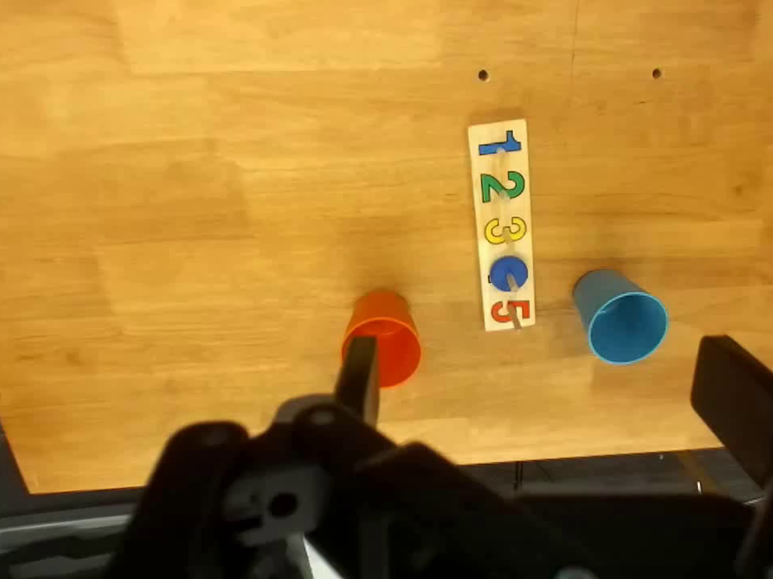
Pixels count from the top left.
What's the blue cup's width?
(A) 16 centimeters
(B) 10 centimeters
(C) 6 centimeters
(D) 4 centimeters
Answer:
B
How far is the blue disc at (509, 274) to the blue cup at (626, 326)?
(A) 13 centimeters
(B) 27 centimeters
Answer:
A
